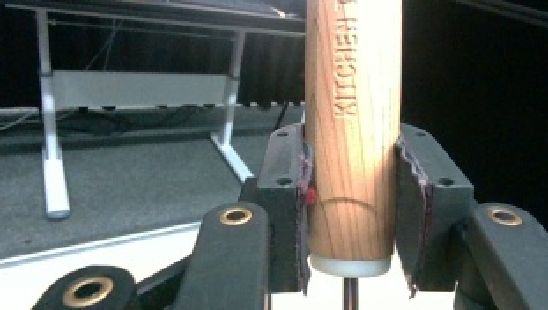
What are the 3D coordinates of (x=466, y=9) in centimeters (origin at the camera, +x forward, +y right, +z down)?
(120.4, 64.2, -48.6)

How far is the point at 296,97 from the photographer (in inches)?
100.71

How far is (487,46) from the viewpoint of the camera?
1158 mm

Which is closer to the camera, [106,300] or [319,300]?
[106,300]

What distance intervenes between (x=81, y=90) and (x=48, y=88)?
111mm

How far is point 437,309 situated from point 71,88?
4.943ft

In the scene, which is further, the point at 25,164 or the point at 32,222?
the point at 25,164

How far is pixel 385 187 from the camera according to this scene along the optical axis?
95 mm

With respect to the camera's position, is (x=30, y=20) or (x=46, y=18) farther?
(x=30, y=20)

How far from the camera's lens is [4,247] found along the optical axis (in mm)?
1212

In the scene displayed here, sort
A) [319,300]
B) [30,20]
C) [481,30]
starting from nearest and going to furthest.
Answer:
[319,300]
[481,30]
[30,20]

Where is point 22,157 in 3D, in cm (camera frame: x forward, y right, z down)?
(160.3, -98.5, 0.9)

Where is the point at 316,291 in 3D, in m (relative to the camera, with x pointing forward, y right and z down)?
(0.502, 0.057, 0.179)

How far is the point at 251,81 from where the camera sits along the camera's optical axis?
7.714ft

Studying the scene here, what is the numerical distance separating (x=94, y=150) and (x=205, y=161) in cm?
46.8

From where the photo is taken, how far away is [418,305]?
510 mm

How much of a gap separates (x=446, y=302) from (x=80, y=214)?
1.252 metres

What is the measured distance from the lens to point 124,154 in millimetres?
1757

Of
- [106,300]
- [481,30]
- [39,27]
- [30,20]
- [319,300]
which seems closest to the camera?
[106,300]

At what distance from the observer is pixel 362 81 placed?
0.092 m

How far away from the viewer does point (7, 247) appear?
3.984 ft

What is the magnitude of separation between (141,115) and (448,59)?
1546 mm

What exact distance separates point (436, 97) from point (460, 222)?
4.629 feet
